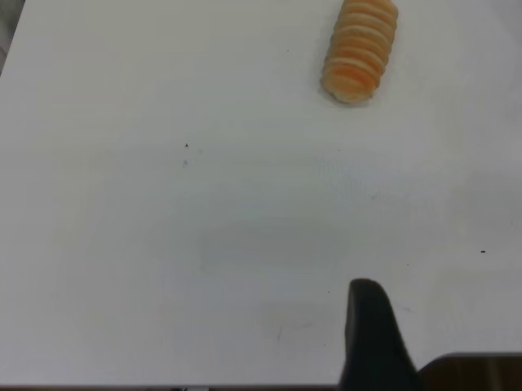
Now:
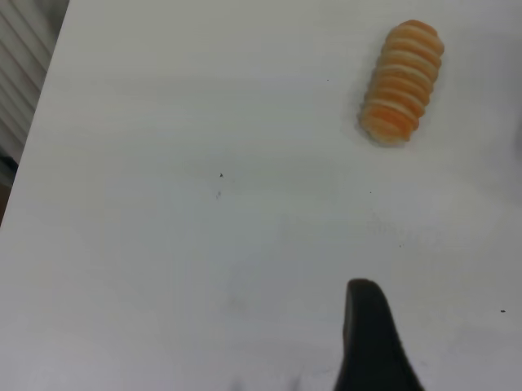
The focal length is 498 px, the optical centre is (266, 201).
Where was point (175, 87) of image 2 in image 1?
[136, 66]
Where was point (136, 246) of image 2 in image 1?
[102, 218]
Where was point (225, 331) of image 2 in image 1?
[199, 294]
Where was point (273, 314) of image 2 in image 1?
[249, 274]
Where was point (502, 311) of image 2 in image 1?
[483, 252]
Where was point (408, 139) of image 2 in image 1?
[371, 96]
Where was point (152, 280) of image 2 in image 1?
[119, 251]
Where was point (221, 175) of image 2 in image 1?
[187, 145]
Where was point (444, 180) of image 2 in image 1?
[410, 134]
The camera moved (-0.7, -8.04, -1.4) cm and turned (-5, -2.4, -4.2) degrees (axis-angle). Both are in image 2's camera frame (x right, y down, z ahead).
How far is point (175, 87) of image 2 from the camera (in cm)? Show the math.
Match in image 1: (136, 66)
Lens distortion: small
Corrected for the turn = (136, 66) rotated by (5, 2.4, 4.2) degrees = (167, 11)
Shift in y = 11 − 87 = -76 px
Pixels from centre = 11 − 201 = -190 px
Depth = (focal length × move down − pixels from centre × move ahead) ÷ shift = (498 × (-8.04) − (-190) × (-1.4)) ÷ (-76) = (-4003.92 − 266) ÷ (-76) = -4269.92 ÷ (-76) = 56.2 cm
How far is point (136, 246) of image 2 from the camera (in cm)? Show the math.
Match in image 1: (102, 218)
Lens distortion: small
Corrected for the turn = (102, 218) rotated by (5, 2.4, 4.2) degrees = (125, 163)
Shift in y = 163 − 246 = -83 px
Pixels from centre = 163 − 201 = -38 px
Depth = (focal length × move down − pixels from centre × move ahead) ÷ shift = (498 × (-8.04) − (-38) × (-1.4)) ÷ (-83) = (-4003.92 − 53.2) ÷ (-83) = -4057.12 ÷ (-83) = 48.9 cm
